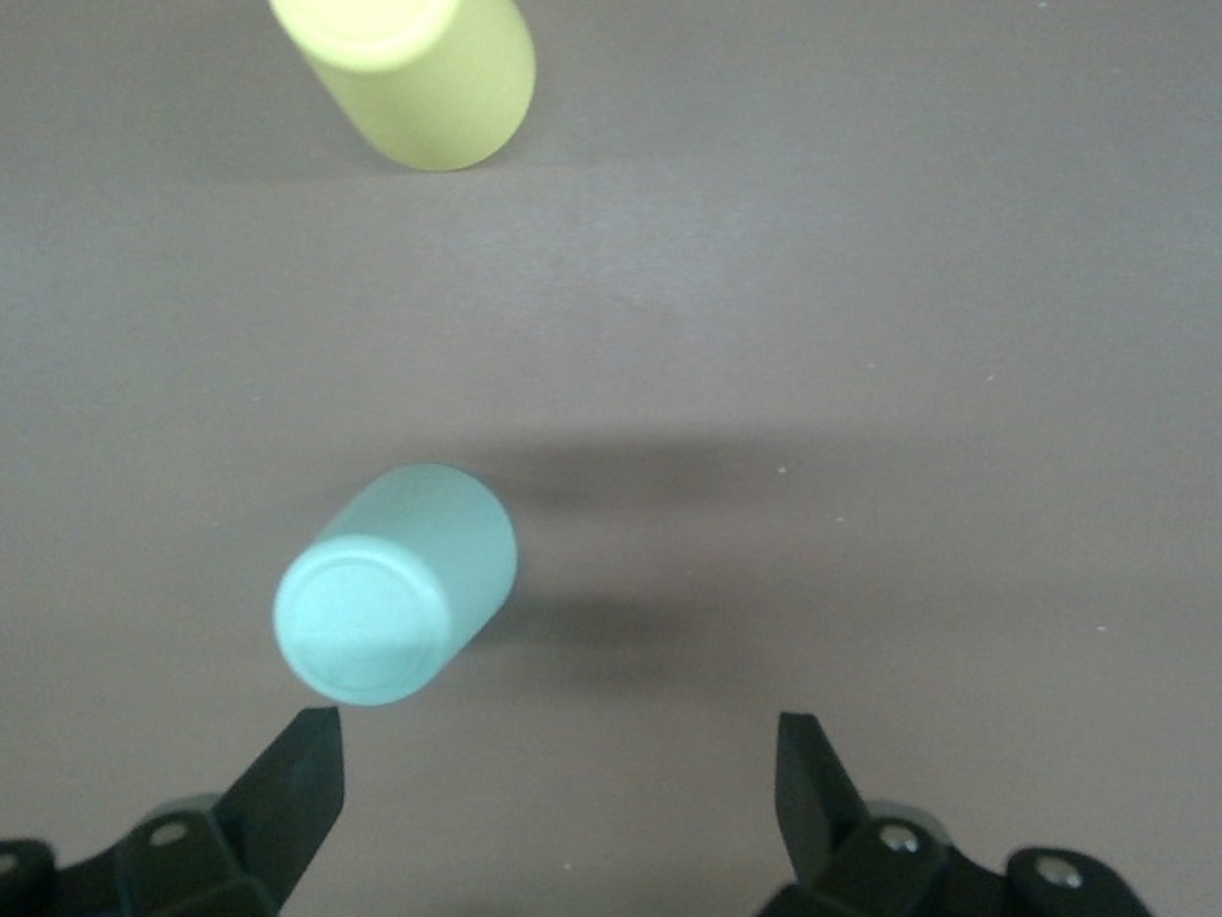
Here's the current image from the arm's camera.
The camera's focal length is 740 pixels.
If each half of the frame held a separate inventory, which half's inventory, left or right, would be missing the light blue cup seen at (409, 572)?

right

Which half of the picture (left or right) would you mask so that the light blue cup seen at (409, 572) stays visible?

right

